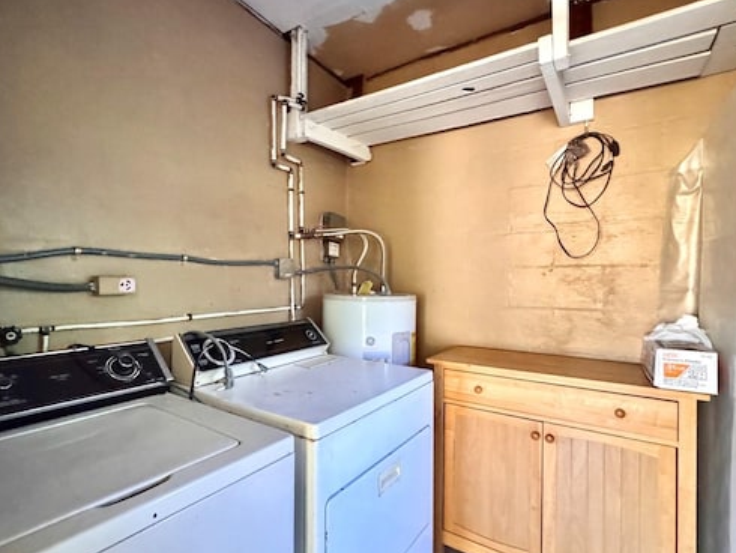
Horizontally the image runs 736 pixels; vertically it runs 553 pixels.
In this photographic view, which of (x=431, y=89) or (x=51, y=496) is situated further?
(x=431, y=89)

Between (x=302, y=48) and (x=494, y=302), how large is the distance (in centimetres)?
164

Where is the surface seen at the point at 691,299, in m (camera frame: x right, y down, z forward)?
(1.26, 0.09, 1.66)

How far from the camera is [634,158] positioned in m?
1.81

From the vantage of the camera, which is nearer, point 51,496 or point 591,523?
point 51,496

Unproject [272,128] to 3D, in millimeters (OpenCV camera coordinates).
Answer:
(-486, -734, 1842)

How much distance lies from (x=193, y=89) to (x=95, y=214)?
67 centimetres

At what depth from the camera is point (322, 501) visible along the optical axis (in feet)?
3.06

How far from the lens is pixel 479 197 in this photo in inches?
83.4

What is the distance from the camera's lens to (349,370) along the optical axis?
1473 millimetres

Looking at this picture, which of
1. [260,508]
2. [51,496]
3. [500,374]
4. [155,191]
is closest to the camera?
[51,496]

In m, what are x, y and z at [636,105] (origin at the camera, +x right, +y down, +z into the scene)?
(1.14, -0.74, 1.81)

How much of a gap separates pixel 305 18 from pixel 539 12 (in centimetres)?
111

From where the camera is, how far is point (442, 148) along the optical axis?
221 cm

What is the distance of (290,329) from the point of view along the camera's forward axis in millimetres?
1693

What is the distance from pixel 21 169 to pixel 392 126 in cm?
164

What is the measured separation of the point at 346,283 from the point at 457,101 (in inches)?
46.3

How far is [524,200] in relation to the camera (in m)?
2.01

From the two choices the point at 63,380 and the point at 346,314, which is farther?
the point at 346,314

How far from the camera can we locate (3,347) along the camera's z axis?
3.07ft

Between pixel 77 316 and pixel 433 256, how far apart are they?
5.66 ft

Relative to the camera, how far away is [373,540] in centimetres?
113

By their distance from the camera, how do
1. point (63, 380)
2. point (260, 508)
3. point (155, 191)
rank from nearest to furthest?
point (260, 508)
point (63, 380)
point (155, 191)
